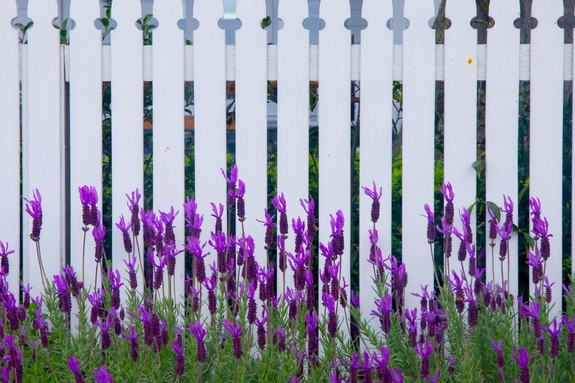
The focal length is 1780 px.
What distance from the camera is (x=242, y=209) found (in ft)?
17.2

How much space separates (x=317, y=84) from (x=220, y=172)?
0.61m

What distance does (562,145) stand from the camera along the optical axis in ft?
21.3

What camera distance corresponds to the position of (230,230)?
6.58 m

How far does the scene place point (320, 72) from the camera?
242 inches

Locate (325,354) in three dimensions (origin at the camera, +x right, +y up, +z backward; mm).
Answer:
(101, -438, -4761)

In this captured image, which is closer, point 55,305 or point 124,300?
point 55,305

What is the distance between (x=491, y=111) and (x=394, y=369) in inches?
72.0

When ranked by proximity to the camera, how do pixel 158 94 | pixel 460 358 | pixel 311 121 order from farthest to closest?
1. pixel 311 121
2. pixel 158 94
3. pixel 460 358

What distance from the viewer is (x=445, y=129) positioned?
6.21 metres

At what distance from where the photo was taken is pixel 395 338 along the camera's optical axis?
193 inches

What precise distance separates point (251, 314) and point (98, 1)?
2.03 m

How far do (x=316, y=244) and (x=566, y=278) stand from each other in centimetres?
99

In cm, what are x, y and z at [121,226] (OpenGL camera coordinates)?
(-48, -10, -517)

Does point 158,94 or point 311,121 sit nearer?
point 158,94

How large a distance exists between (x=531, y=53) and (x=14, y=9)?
1823mm

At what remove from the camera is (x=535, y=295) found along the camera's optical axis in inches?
217

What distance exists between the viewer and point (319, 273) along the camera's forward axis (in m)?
5.70

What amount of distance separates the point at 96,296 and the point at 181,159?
1.69m

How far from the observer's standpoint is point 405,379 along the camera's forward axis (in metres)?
4.65

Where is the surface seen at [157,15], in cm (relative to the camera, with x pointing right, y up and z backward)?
(-45, 61, -615)

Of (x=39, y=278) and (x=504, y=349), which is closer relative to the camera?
(x=504, y=349)

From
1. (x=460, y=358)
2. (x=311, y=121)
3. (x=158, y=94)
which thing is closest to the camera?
(x=460, y=358)
